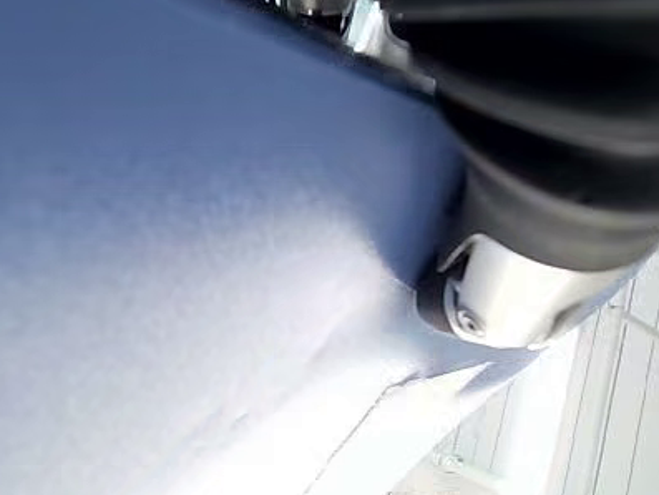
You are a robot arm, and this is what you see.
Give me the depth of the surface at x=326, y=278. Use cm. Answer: 8.3 cm.
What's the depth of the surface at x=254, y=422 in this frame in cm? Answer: 10.4 cm.
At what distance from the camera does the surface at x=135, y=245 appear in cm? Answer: 6.4 cm.
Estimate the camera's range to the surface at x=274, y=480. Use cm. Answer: 13.2 cm.
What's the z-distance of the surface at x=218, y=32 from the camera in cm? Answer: 5.2 cm.
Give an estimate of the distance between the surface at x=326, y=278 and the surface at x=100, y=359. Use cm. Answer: 3.7 cm.
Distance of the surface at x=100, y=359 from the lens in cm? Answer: 7.1 cm.
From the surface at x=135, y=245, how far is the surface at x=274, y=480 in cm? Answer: 9.3 cm.
